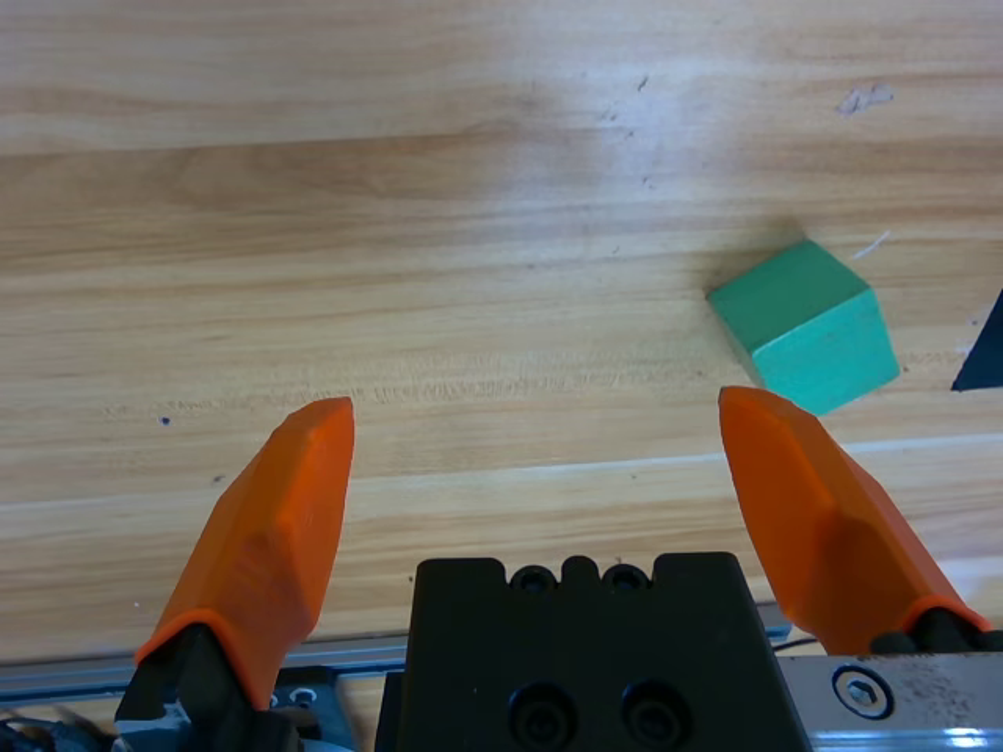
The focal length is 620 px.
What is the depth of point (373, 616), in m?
0.32
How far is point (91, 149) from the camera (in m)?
0.18
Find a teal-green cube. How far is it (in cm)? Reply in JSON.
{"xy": [803, 320], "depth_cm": 19.0}
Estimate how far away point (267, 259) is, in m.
0.20
